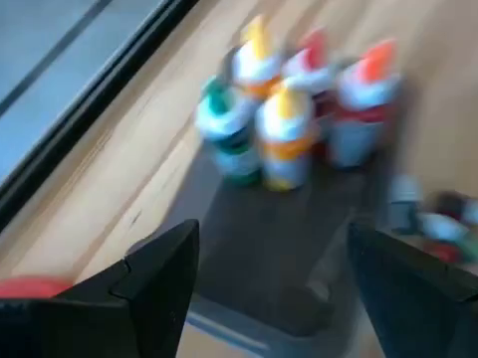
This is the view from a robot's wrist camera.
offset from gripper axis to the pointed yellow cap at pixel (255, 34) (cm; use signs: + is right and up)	[-1, 7]
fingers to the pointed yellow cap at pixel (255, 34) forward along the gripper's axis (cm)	12
